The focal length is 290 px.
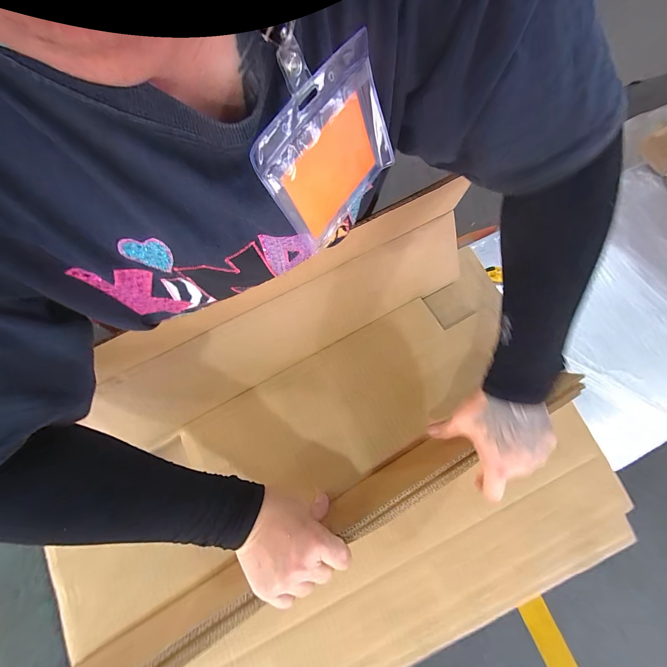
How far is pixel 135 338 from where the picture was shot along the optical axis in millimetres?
300

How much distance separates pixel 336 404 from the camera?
0.419 m

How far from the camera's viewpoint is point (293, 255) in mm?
238

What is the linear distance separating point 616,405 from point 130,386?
930mm

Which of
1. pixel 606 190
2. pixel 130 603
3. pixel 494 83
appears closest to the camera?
pixel 494 83

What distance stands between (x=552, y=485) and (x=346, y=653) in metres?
0.355

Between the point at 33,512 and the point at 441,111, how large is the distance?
0.434m

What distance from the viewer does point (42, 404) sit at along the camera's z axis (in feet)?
0.674

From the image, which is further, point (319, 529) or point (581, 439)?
point (581, 439)

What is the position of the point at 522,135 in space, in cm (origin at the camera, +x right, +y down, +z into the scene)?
(13.7, -14.4, 20.9)

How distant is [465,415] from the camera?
321 millimetres

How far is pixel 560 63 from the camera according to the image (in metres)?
0.182

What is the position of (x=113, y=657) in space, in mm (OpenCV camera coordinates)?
(-235, 346, 308)

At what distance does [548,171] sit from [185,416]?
483 millimetres

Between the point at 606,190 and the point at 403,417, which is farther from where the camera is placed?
the point at 403,417

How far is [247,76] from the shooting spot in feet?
0.513

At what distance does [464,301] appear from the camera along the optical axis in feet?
1.575

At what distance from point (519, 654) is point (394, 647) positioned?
1.283 meters

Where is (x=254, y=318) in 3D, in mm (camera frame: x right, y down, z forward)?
(-105, -19, 385)

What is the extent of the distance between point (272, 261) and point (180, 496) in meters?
0.245

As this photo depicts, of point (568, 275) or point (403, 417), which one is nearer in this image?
point (568, 275)

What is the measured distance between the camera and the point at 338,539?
0.299 m

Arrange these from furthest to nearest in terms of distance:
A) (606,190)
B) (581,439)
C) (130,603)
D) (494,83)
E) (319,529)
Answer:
(581,439)
(130,603)
(319,529)
(606,190)
(494,83)
